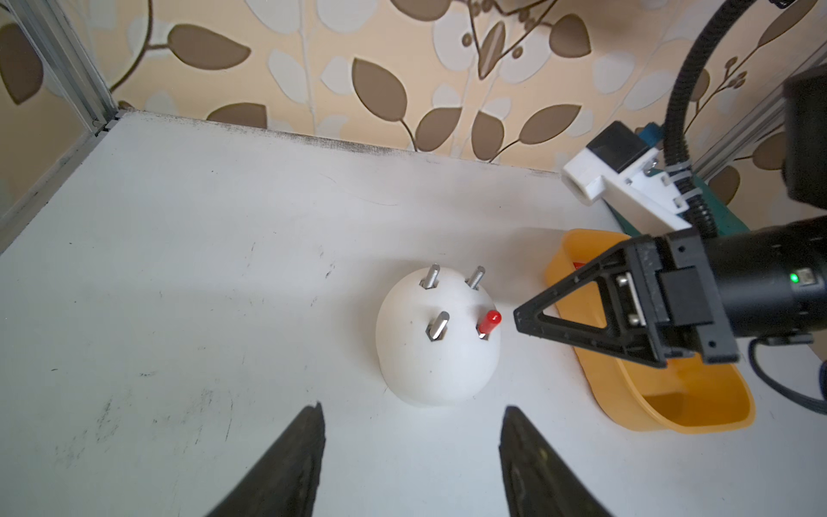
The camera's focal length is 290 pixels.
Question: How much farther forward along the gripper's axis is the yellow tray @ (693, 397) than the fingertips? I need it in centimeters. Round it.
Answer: about 18 centimeters

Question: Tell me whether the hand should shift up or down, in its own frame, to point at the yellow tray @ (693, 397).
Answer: down

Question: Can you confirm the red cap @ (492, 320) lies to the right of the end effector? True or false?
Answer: true

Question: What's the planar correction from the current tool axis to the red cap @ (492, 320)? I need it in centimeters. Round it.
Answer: right by 6 centimeters, then down by 5 centimeters

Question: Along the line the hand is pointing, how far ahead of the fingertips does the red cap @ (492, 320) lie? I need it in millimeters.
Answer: about 108 millimeters

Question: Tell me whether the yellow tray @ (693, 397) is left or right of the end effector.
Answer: right

